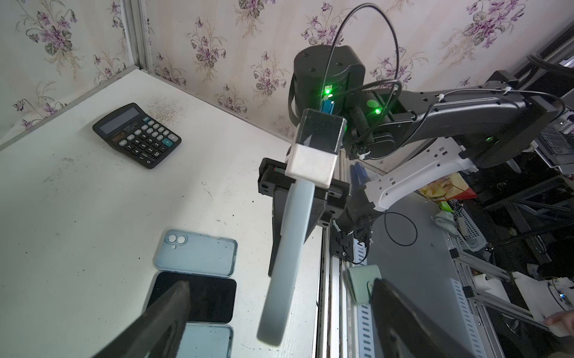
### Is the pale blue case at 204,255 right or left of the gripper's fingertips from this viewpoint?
Left.

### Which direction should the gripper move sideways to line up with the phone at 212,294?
Left.

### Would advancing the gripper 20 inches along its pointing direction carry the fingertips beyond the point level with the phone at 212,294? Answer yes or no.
Yes.

